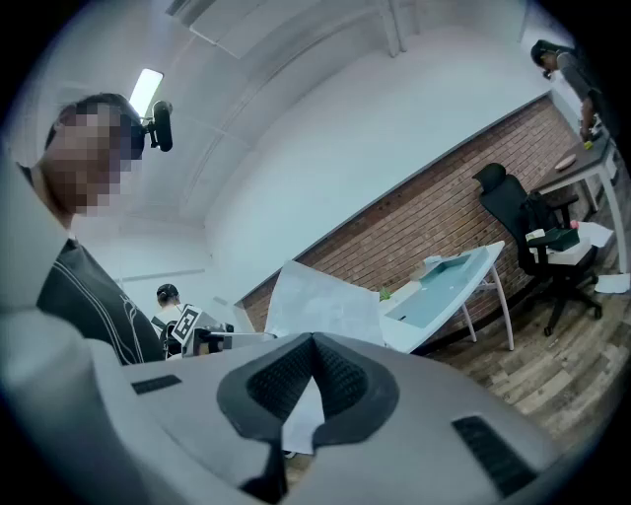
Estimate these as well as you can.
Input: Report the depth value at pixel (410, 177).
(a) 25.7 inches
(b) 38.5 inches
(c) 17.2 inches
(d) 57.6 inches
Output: b
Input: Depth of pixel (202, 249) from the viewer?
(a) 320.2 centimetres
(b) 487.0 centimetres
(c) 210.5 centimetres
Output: c
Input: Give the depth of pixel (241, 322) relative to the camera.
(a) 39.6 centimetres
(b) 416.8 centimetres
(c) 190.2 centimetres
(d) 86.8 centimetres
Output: c
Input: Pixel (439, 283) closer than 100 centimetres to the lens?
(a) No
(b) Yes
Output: b
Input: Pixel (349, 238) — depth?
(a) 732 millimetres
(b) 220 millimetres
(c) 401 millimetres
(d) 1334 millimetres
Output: d
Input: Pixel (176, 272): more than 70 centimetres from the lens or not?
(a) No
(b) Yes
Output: b
